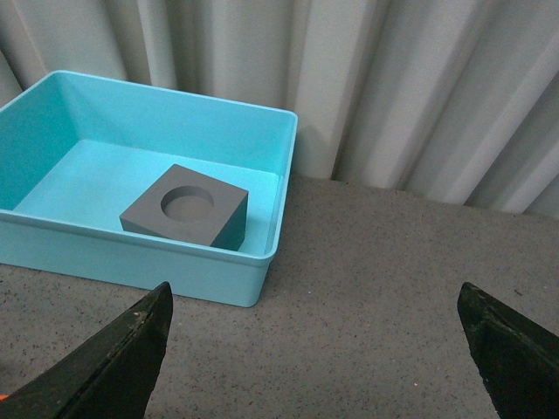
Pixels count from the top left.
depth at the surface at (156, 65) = 43 centimetres.
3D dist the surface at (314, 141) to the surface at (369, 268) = 19 centimetres.
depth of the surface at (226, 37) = 40 centimetres.
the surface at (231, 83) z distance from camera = 45 centimetres.
